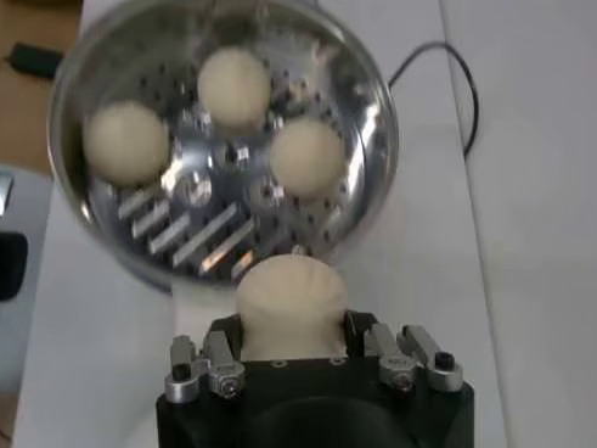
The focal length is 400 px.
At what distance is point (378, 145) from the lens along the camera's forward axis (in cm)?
38.0

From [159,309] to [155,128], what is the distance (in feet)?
0.77

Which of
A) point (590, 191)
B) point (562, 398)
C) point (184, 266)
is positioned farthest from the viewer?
point (590, 191)

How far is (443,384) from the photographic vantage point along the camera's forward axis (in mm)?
146

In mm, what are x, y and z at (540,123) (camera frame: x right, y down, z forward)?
(396, -164, 682)

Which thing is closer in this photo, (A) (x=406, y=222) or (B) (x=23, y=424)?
(B) (x=23, y=424)

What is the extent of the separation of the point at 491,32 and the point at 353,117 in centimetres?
47.2

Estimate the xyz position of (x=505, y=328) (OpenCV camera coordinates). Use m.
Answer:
(0.282, 0.143, 0.562)

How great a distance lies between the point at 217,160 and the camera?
401 mm

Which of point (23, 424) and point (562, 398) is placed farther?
point (562, 398)

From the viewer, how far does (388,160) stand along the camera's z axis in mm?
358

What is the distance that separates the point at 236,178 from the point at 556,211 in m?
0.52

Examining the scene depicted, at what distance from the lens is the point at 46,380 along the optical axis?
43.4cm

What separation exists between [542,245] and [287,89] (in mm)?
451

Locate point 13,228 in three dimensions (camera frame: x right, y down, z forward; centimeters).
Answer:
(-73.1, 1.1, 97.6)

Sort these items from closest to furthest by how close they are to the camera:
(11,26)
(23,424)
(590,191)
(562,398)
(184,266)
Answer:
(184,266)
(23,424)
(562,398)
(590,191)
(11,26)

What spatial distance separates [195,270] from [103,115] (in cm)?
16.2

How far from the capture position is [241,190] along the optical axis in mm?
397

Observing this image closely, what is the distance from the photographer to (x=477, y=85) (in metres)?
0.67

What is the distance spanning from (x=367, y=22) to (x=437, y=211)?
0.33 m

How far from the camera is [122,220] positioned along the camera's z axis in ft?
1.20

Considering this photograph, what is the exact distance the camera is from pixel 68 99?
331 mm

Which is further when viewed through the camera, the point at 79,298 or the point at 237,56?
the point at 79,298
